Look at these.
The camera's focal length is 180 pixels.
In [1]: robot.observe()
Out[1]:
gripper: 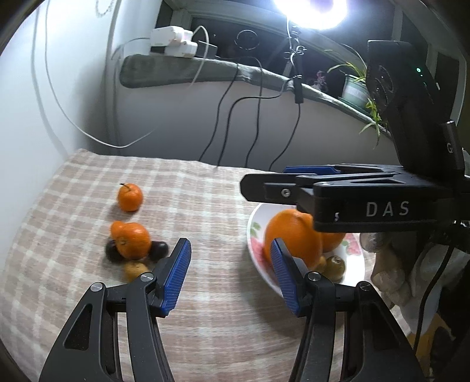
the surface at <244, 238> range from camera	9.0 in.
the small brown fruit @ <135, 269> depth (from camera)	5.7 in.
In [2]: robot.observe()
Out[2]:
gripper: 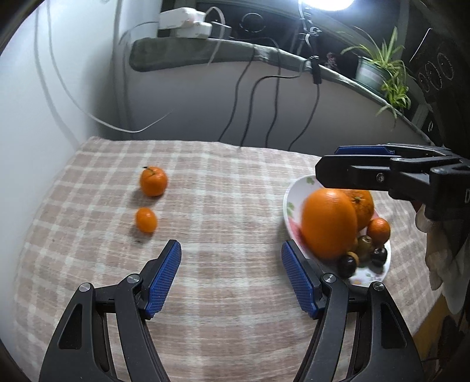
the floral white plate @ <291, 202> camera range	8.1 in.
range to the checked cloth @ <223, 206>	8.8 in.
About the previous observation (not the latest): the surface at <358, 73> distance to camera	15.3 in.
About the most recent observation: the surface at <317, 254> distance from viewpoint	6.5 in.
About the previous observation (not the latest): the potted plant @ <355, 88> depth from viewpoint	16.3 in.
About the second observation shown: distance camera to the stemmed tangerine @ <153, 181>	7.9 in.
